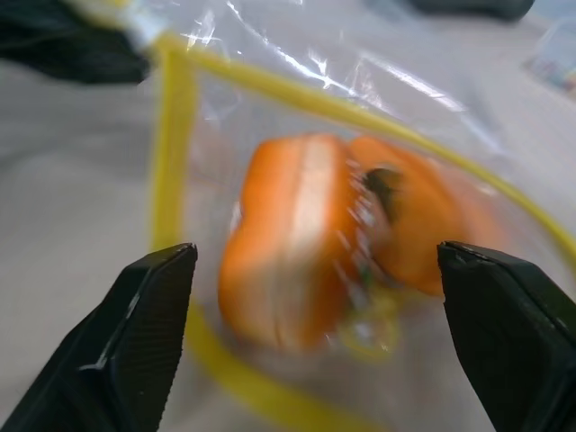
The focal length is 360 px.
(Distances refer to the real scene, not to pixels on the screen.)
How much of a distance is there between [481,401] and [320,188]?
0.064 metres

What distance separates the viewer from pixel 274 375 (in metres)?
0.105

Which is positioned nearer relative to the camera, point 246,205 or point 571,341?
point 571,341

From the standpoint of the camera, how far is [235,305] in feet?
0.320

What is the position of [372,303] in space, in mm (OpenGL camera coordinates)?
(28, -28, -111)

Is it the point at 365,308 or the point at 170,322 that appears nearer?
the point at 170,322

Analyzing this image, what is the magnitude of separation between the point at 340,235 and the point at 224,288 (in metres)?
0.036

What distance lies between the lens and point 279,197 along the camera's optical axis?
0.106 metres

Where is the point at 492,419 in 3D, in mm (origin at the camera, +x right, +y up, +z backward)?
(42, -41, -70)

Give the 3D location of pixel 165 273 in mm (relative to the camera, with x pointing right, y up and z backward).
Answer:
(-26, -12, -76)

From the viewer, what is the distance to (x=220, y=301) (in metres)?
0.100

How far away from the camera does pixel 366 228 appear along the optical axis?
0.351 ft

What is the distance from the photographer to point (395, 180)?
126 mm

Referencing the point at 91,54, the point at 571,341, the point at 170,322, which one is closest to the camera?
the point at 571,341

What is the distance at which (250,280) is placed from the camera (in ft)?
0.318

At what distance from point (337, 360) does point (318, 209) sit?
0.050 metres

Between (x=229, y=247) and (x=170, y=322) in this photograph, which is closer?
(x=170, y=322)

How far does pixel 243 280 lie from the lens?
9.7cm

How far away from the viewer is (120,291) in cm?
6.7

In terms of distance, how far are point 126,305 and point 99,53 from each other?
8.3 centimetres

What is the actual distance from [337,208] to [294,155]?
0.085ft

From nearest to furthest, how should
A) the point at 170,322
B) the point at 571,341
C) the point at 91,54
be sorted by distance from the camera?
the point at 571,341, the point at 170,322, the point at 91,54

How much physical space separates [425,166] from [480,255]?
0.239 feet
